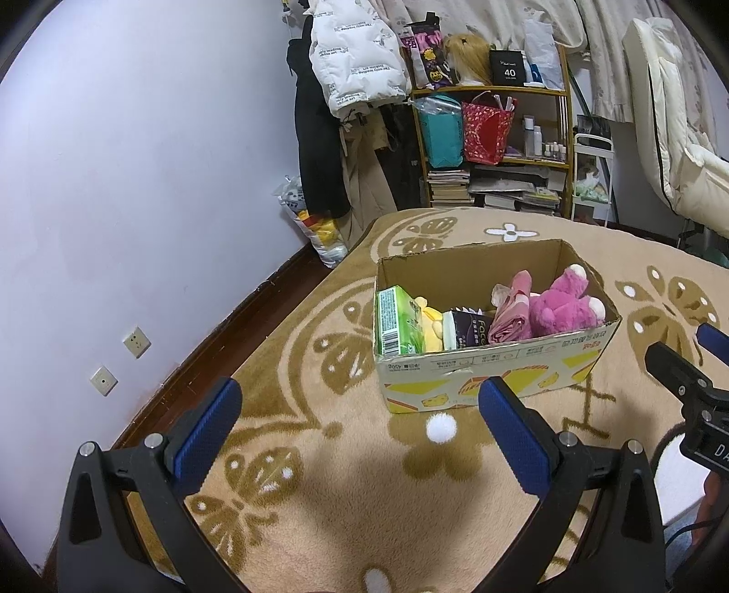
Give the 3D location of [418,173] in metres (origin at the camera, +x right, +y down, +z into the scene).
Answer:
(0.273, -0.589, 1.218)

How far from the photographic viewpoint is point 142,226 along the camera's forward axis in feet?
2.386

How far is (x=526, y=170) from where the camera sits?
3.264 ft

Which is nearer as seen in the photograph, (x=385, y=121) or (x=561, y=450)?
(x=561, y=450)

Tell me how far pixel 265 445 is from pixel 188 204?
93.5 centimetres

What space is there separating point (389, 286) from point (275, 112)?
1.178 meters

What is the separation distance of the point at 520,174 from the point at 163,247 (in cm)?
148.6

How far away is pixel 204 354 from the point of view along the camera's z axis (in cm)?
101.4

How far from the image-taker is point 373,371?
0.342 meters

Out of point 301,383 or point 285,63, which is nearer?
point 301,383

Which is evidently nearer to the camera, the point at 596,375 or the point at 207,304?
the point at 596,375

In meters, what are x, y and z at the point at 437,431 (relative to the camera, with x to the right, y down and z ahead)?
(0.079, 0.138, 0.263)

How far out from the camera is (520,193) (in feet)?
3.475

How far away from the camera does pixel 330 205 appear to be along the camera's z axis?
3.849 feet

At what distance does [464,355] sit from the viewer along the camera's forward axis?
0.681 ft

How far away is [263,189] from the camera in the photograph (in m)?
1.132

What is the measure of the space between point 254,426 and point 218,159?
1.021 m

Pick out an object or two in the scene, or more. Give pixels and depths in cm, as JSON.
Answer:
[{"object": "yellow plush", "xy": [432, 325], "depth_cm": 27.9}, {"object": "pink plush bear", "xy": [565, 303], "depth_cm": 19.8}, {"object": "dark purple tissue pack", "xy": [469, 330], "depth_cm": 25.4}, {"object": "folded pink cloth", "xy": [513, 314], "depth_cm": 22.2}, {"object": "green tissue pack", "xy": [396, 325], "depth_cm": 24.3}]
